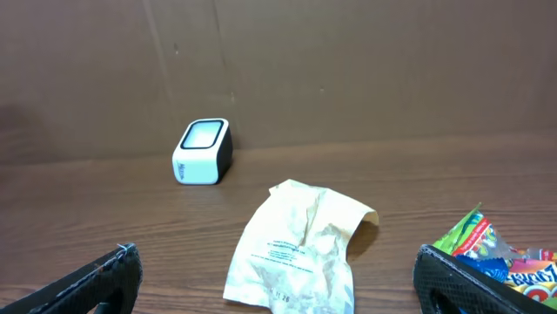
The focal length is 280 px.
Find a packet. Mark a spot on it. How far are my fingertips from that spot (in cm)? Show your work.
Where the fingertips would meet: at (275, 259), depth ≈ 9.5 cm
Packet: at (289, 277), depth ≈ 26.8 cm
Forward = object depth − fingertip depth = 26.8 − 9.5 = 17.3 cm
Right of the fingertips ≈ 1.3 cm
Down from the fingertips ≈ 8.1 cm
Total distance = √(forward² + right² + down²) = √(17.3² + 1.3² + 8.1²) = 19.1 cm
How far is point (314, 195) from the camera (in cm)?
36.5
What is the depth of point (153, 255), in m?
0.372
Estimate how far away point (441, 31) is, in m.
0.507
